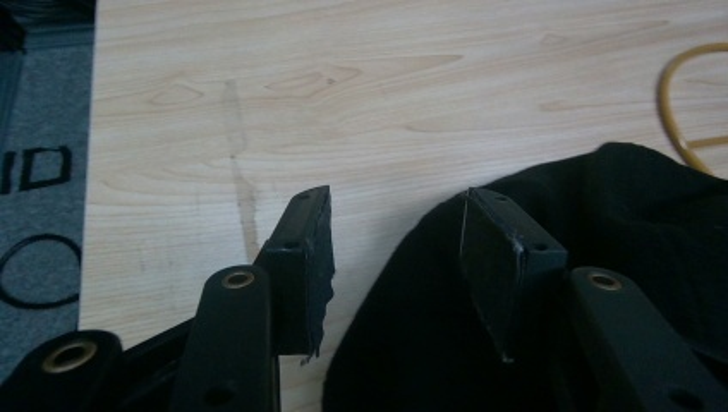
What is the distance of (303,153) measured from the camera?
0.211m

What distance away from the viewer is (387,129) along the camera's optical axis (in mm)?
222

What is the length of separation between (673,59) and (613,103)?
73mm

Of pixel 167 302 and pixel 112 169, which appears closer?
pixel 167 302

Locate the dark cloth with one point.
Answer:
(618, 249)

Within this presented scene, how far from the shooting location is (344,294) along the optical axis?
0.586 ft

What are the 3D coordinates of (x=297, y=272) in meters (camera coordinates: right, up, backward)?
(-0.013, -0.014, -0.077)

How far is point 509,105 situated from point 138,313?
237 millimetres

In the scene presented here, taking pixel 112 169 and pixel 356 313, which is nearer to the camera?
pixel 356 313

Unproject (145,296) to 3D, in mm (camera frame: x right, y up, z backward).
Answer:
(-101, -42, -171)

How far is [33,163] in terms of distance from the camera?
32.23 inches

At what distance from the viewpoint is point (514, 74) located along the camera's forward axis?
25.0 centimetres

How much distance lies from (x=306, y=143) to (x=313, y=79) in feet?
0.159

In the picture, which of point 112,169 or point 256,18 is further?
point 256,18

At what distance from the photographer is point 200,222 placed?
189 millimetres

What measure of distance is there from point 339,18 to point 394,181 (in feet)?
0.443

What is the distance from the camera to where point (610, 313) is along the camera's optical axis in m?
0.061

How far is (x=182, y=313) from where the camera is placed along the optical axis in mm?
169
